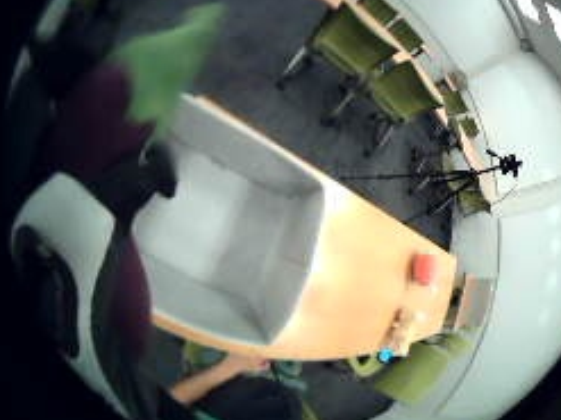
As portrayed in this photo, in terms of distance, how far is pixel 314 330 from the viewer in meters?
0.356

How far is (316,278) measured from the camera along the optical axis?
1.222ft

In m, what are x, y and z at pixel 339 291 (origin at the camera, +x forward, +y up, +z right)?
(0.392, -0.208, 0.140)

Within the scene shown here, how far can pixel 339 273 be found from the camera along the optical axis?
1.304 feet

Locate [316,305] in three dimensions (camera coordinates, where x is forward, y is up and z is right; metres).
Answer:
(0.366, -0.223, 0.077)

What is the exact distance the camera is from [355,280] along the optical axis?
415 mm

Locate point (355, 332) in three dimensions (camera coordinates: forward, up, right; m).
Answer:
(0.398, -0.356, 0.195)

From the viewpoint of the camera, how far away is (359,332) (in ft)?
1.321

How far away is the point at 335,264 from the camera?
1.293 ft

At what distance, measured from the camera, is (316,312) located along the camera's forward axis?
14.32 inches

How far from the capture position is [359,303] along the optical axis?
1.356 feet

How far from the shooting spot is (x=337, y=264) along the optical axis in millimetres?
397
